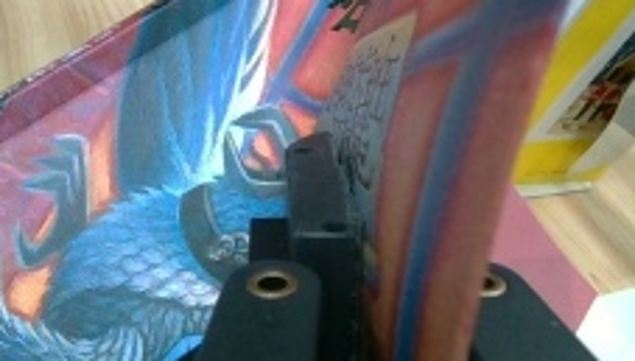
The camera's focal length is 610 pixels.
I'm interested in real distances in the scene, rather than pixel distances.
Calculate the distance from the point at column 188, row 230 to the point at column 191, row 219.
0.3 cm.

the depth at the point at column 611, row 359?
31.4 cm.

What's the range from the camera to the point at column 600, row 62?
31.7 cm.

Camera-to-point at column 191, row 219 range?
15.2 cm.

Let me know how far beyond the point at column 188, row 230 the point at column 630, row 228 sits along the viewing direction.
25.7 cm.

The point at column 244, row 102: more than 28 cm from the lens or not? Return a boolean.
False

